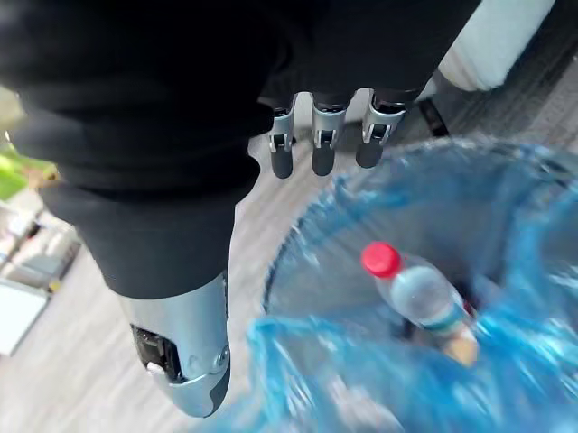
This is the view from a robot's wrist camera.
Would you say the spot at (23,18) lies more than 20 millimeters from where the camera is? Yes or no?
Yes

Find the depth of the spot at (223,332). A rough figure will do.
Estimated at 90 millimeters.

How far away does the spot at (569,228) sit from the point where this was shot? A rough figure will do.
152 millimeters or so.

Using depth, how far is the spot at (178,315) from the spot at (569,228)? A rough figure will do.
Looks like 210 millimeters.

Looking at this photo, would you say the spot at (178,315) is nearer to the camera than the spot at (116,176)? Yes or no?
No

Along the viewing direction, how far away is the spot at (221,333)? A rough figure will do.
Approximately 88 millimeters.

